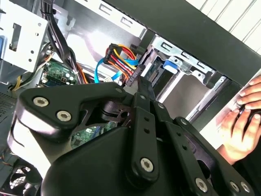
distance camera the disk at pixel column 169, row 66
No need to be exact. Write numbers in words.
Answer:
One hundred eighty-three millimetres.
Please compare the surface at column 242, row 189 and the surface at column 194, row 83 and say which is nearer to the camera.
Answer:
The surface at column 242, row 189.
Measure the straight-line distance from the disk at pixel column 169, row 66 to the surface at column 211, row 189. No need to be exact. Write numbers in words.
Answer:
One hundred thirty-seven millimetres.
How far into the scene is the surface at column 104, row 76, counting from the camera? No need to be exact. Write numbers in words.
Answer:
Three hundred fifty-three millimetres.
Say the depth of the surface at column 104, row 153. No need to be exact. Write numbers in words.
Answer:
Sixty-nine millimetres.
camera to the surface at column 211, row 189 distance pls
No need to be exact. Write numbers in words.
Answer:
Sixty-eight millimetres.
